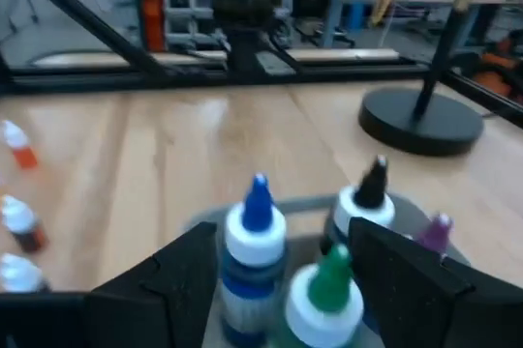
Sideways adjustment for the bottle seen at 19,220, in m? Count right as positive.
-0.178
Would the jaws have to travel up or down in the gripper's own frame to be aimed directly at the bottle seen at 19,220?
down
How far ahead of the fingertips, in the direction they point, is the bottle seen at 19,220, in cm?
9.8
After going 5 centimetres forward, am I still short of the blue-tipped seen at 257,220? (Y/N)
N
